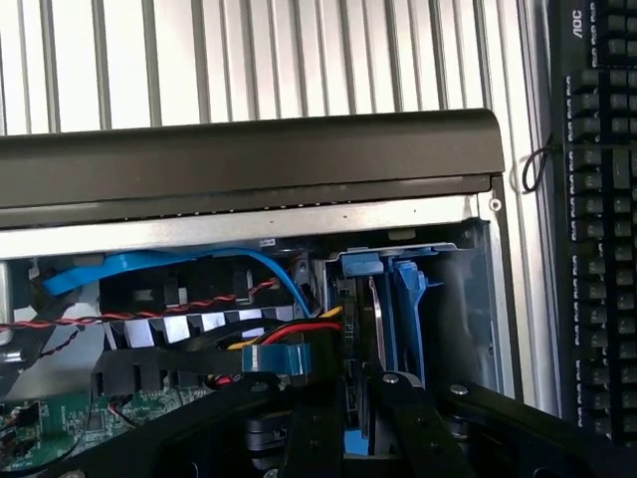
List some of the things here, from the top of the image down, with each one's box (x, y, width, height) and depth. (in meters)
black keyboard: [549, 0, 88, 446]; 0.319 m
blue plastic drive bracket: [394, 261, 34, 123]; 0.186 m
green circuit board: [0, 388, 209, 87]; 0.287 m

